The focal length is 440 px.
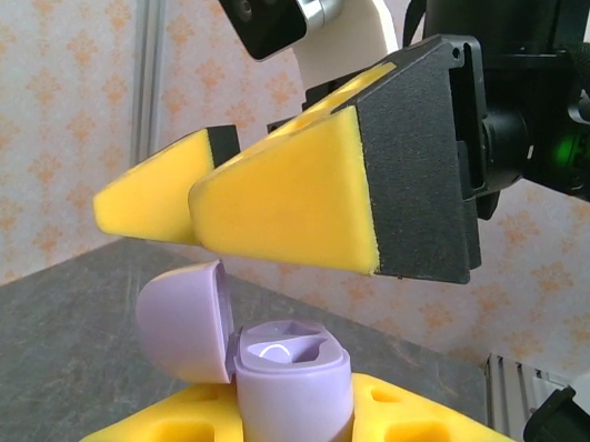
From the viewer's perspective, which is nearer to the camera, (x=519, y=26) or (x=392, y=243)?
(x=392, y=243)

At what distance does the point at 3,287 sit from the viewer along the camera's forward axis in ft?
2.10

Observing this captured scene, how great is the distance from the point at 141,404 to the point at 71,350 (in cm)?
13.3

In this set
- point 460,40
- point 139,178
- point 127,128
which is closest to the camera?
point 460,40

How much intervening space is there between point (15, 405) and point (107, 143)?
0.49 meters

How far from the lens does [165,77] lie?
830 millimetres

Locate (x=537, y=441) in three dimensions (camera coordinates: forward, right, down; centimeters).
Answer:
(39.5, 22.5, 20.4)

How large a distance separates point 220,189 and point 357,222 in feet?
0.09

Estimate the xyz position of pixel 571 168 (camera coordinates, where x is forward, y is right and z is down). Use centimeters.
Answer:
(21.2, 13.4, -2.5)

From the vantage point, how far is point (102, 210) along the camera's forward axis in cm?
17.1

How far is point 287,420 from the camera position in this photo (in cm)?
6.5

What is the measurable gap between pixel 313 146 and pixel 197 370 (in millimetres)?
47

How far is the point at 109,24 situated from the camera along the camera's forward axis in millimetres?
735

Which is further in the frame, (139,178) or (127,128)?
(127,128)

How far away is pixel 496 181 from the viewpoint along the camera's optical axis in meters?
0.21

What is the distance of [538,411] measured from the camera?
406mm

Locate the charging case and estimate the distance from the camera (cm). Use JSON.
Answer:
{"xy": [287, 409], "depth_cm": 6.5}

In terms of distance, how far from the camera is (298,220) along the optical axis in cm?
8.9
